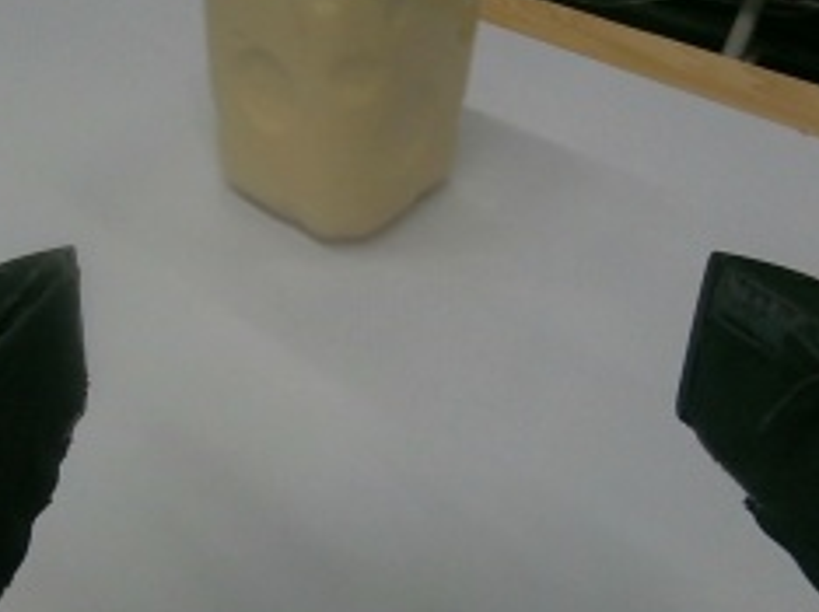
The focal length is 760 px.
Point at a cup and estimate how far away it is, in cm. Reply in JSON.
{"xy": [348, 57], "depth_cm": 24.4}
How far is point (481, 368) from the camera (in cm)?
26.1
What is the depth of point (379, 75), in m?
0.25
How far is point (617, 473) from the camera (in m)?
0.23
